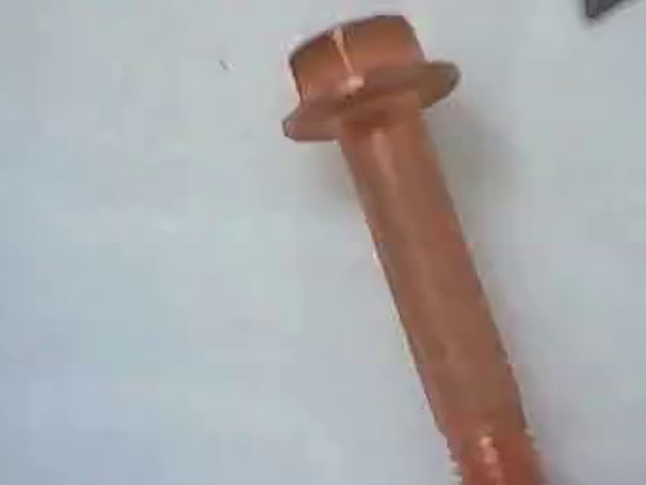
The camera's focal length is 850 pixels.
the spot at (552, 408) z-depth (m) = 0.242
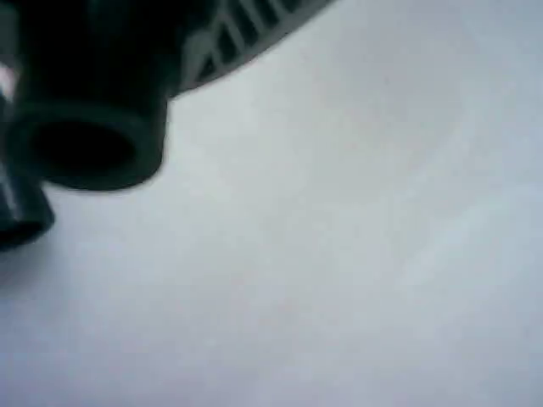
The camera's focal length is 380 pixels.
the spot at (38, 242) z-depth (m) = 0.218
